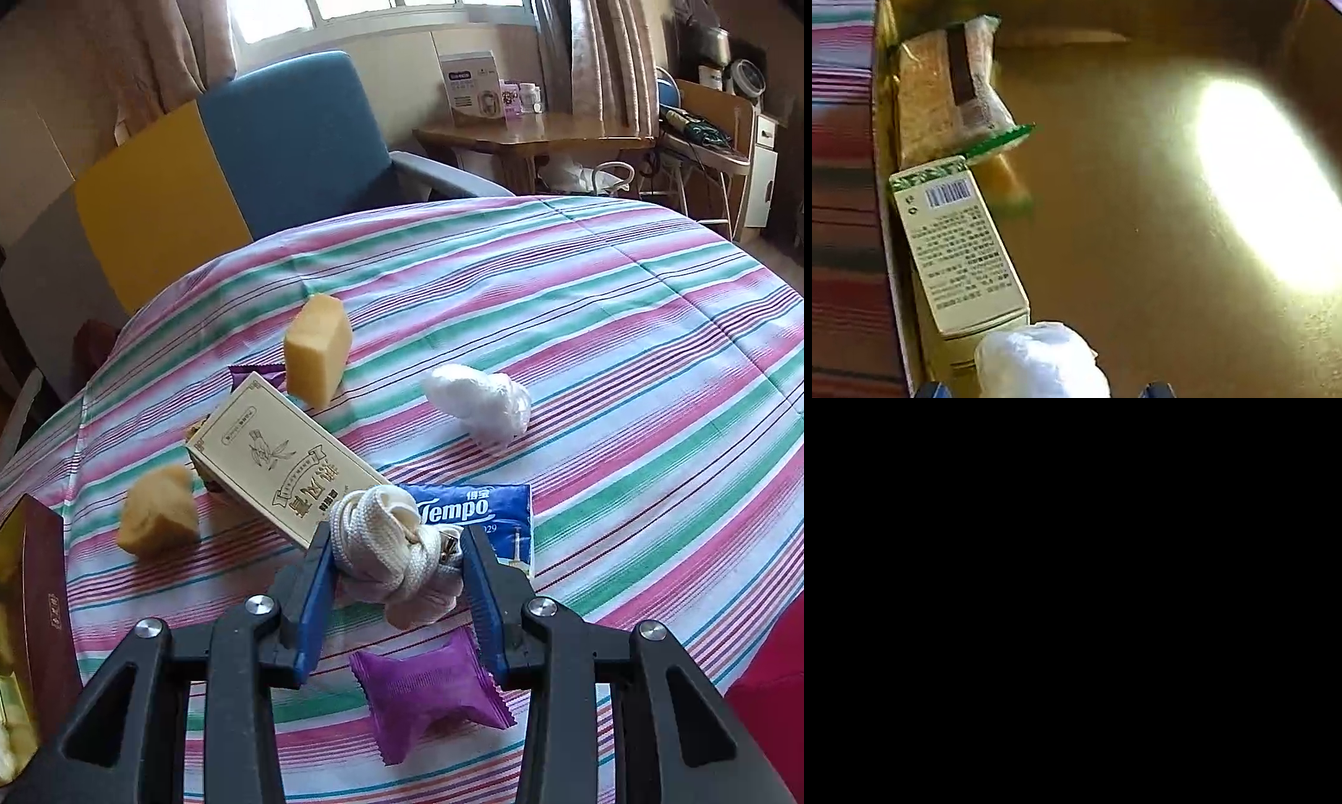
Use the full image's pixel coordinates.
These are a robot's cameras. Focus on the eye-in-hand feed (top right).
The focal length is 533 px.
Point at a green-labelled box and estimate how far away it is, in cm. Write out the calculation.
Position in the image: (961, 256)
Opposite edges: (917, 274), (1001, 240)
Size in pixels = sqrt((1001 - 917)**2 + (274 - 240)**2) = 91 px
Actual size ~ 3.1 cm
Depth = focal length * actual size / size in pixels = 533 * 3.1 / 91 = 18.2 cm
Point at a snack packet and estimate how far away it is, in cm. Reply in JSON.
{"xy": [943, 83], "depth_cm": 22.9}
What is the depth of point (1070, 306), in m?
0.211
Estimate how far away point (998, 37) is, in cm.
29.1
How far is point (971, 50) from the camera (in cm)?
23.8
